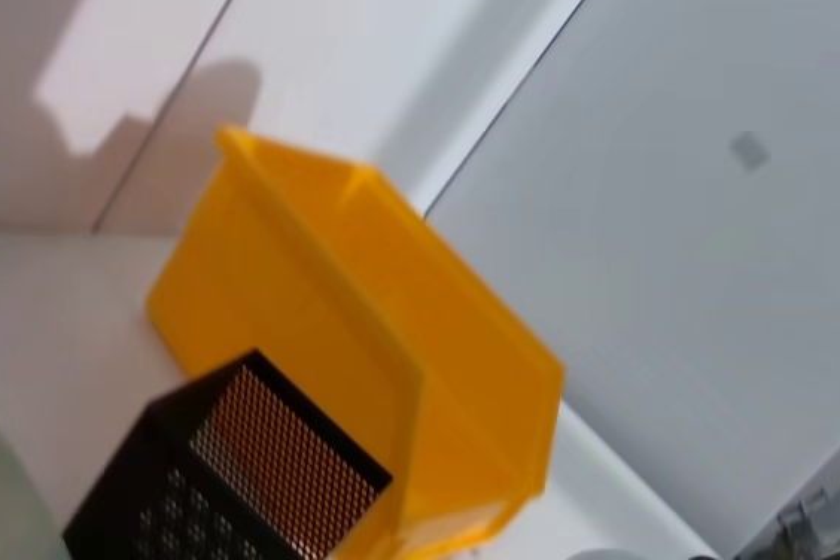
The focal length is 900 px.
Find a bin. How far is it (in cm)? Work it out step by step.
Location: (303, 262)
Edges: (201, 201), (506, 521)
Span in the image = √((506 − 201)² + (521 − 201)²) = 442 px
True span ≈ 23.6 cm
Depth = focal length × true span ÷ span in the image = 900 × 23.6 ÷ 442 = 48.1 cm
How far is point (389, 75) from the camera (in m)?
0.678
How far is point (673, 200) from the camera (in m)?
0.780
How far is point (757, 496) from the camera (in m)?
0.755
